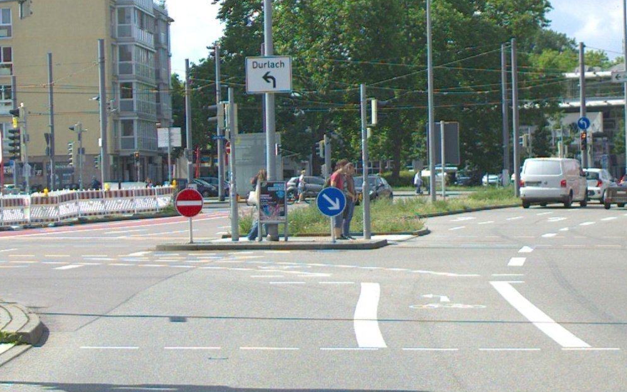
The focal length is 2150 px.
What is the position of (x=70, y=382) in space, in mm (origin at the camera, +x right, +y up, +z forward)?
(-1804, -1376, 15880)

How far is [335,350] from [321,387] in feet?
10.6

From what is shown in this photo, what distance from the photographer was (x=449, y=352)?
61.8 feet

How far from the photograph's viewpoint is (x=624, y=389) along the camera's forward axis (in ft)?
51.1

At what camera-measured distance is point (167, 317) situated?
76.9 feet

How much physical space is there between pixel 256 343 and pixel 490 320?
4.01 meters

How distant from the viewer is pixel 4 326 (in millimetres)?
19711

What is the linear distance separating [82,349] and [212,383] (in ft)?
10.9

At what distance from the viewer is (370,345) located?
19.4 metres

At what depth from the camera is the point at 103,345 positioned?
19111mm

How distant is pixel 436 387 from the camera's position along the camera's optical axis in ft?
51.2

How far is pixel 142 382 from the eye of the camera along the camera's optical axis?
1593cm

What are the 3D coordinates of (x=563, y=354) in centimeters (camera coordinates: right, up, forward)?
(216, -136, 1864)

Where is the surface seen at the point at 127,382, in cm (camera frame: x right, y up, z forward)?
(-138, -138, 1594)

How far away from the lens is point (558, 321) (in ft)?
74.9
